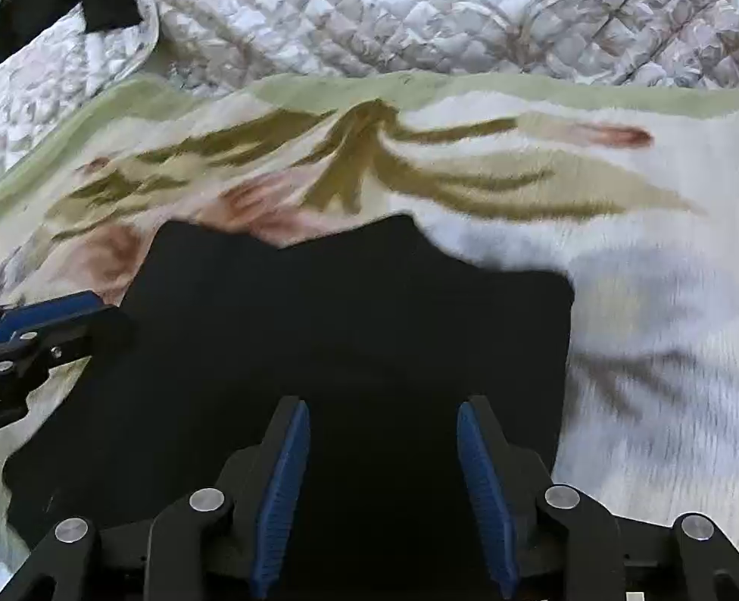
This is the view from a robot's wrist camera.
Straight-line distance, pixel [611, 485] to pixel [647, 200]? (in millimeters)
Approximately 155 millimeters.
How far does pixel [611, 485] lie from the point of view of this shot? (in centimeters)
13 centimeters from the camera.
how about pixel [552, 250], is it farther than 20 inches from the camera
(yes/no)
no
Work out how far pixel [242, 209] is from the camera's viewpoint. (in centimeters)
About 31 centimeters.
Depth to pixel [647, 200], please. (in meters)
Maybe 0.21 meters.
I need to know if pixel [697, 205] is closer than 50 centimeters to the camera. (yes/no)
yes
